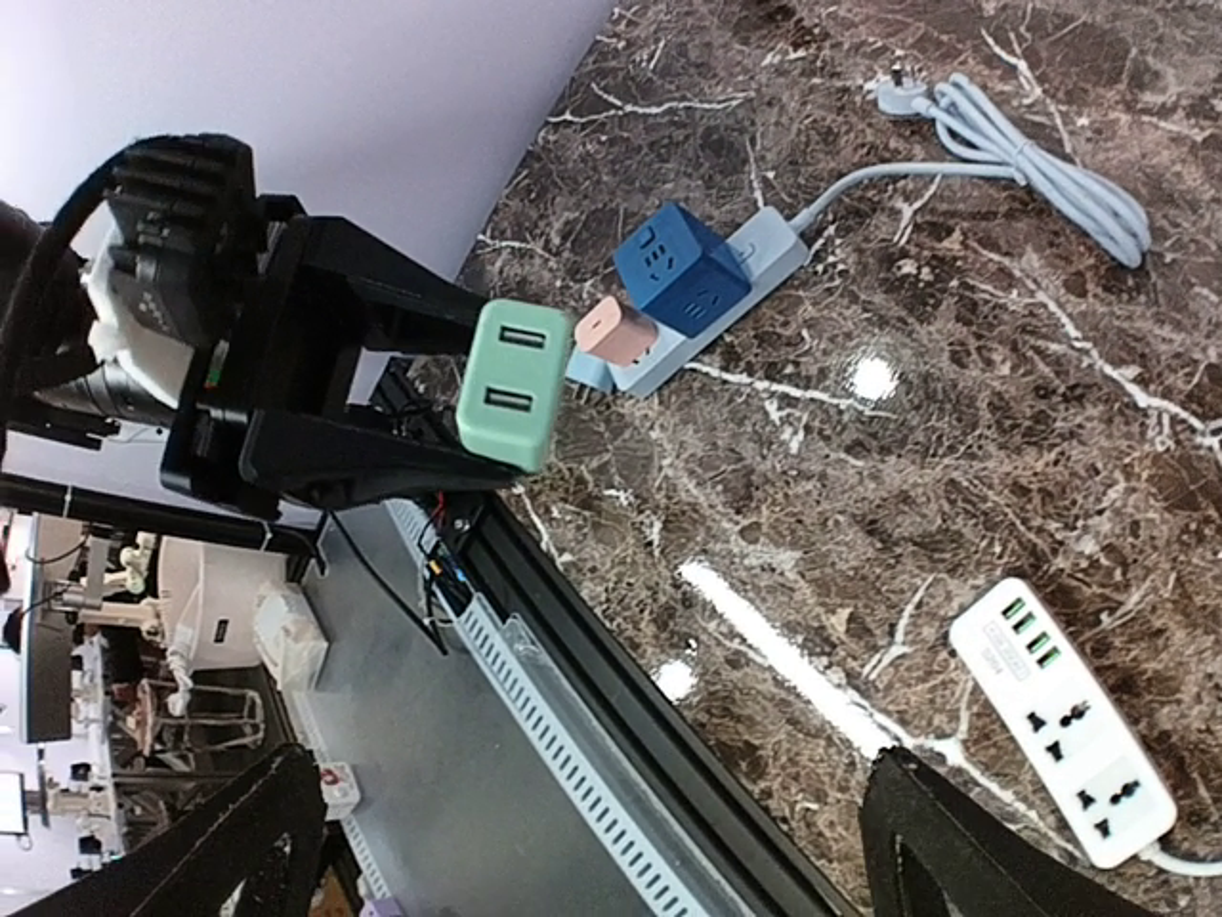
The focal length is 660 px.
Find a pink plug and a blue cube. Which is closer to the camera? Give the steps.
Pink plug: at (613, 333), depth ≈ 45.0 cm
Blue cube: at (680, 272), depth ≈ 38.8 cm
Compare the depths: 38.8 < 45.0
Closer to the camera: blue cube
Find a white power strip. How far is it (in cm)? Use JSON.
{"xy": [1058, 711], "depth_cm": 24.3}
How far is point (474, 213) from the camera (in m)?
0.76
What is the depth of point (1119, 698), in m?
0.24
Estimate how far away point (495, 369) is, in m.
0.17
